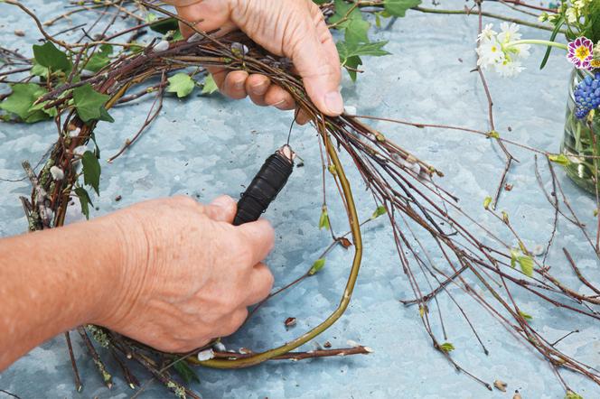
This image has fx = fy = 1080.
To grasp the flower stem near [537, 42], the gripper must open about 4 mm.
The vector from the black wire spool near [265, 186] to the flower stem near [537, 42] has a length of 238 mm.
